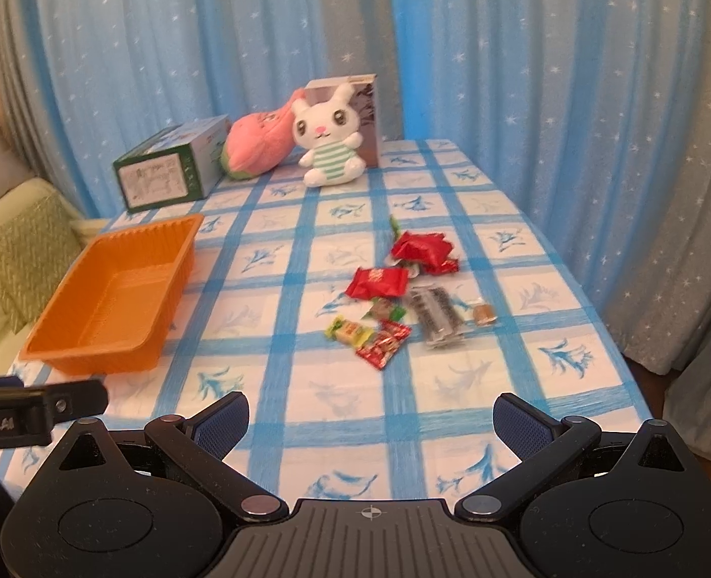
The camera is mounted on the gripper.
Give me the range from the camera to the spot at pixel (595, 394).
Options: 179 millimetres | 298 millimetres | 497 millimetres | 107 millimetres
298 millimetres
Give me the range from the camera to the spot at pixel (557, 62).
Options: 390 millimetres | 657 millimetres | 137 millimetres | 231 millimetres
657 millimetres
Give me the range from the camera to the spot at pixel (456, 164).
Options: 738 millimetres | 1478 millimetres
738 millimetres
Give me the range from the camera to the spot at pixel (164, 437).
Options: 44 millimetres | 26 millimetres | 130 millimetres | 76 millimetres
76 millimetres
Give me the range from the camera to the spot at pixel (603, 413).
Options: 137 millimetres | 67 millimetres | 280 millimetres
280 millimetres
Give me the range from the camera to the spot at pixel (228, 491).
Options: 28 millimetres | 59 millimetres
59 millimetres
Distance of the spot at pixel (416, 115) from the lens?
Options: 1615 millimetres | 893 millimetres
893 millimetres
In three-dimensional space, how far apart are the spot at pixel (456, 164) and the spot at pixel (603, 413)?
Options: 355 millimetres | 591 millimetres
591 millimetres
